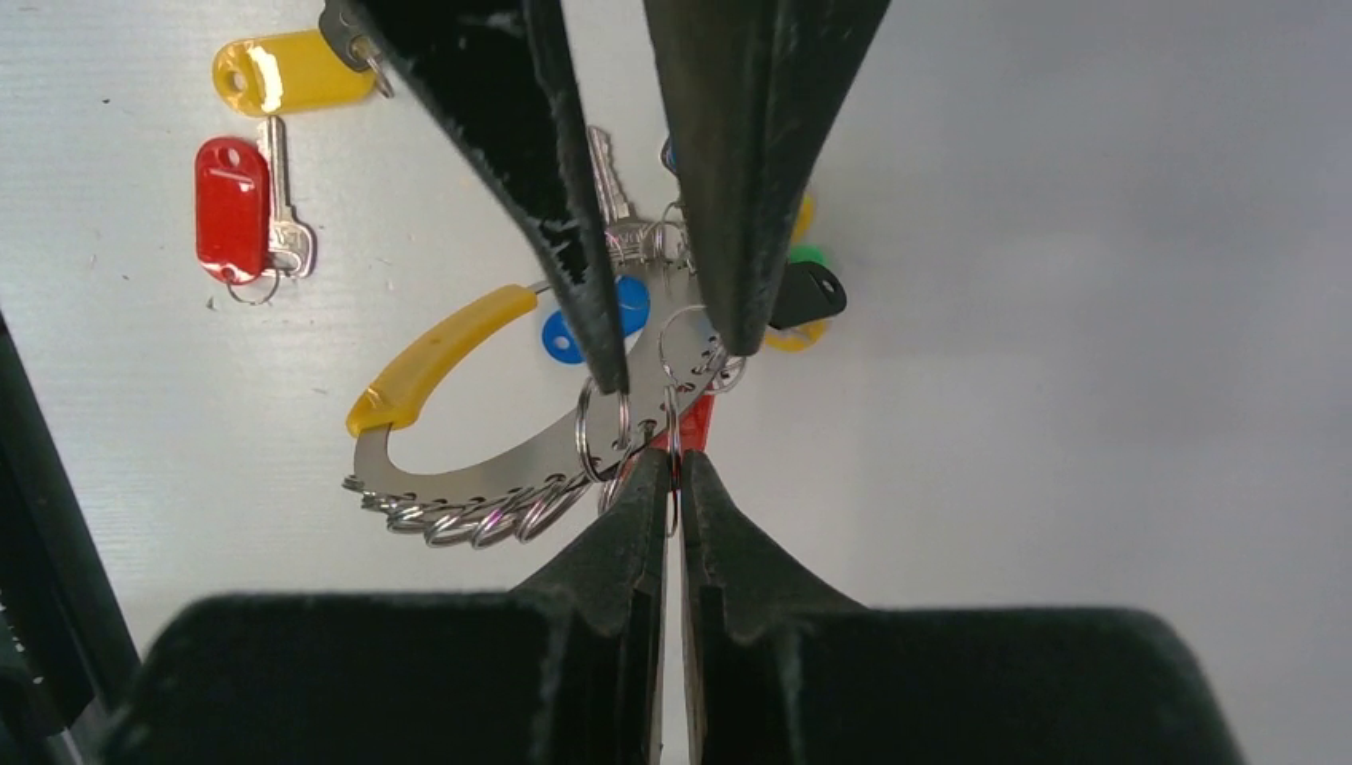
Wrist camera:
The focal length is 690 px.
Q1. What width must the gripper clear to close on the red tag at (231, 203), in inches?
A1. 0.9

